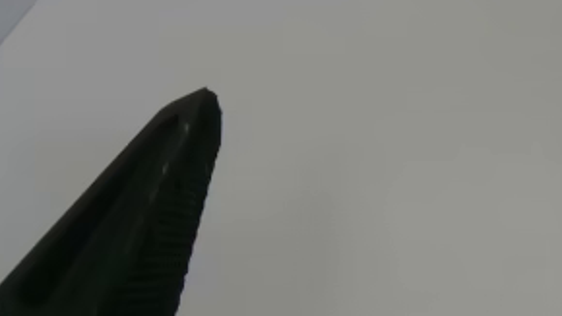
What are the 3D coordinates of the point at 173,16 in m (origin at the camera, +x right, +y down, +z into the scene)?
(-0.070, -0.095, 0.436)

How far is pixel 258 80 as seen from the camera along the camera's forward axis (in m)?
0.375

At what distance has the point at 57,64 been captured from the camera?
0.412 meters

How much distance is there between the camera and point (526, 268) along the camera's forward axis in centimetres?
25.8

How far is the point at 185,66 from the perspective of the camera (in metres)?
0.394

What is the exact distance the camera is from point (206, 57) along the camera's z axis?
398mm

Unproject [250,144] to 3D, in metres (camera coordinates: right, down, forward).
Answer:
(-0.014, -0.007, 0.337)

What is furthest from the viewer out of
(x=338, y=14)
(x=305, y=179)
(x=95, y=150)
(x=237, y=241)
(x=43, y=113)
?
(x=338, y=14)

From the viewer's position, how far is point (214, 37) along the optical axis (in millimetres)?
411

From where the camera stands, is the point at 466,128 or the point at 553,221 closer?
the point at 553,221

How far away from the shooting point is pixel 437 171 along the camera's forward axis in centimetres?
30.4

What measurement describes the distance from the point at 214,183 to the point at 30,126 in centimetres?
11.9

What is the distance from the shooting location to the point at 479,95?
0.339 meters

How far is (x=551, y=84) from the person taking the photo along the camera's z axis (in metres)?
0.337

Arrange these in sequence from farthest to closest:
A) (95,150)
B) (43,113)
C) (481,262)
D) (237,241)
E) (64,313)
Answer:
(43,113) → (95,150) → (237,241) → (481,262) → (64,313)

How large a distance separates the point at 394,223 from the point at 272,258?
0.187 ft

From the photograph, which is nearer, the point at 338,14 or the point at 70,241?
the point at 70,241

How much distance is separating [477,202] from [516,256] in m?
0.034

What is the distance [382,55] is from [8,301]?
1.057 feet

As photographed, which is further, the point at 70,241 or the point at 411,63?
the point at 411,63

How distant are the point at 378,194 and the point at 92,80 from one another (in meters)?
0.195

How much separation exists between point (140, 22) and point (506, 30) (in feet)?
0.789

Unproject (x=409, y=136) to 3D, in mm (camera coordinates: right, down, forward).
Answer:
(68, -11, 324)
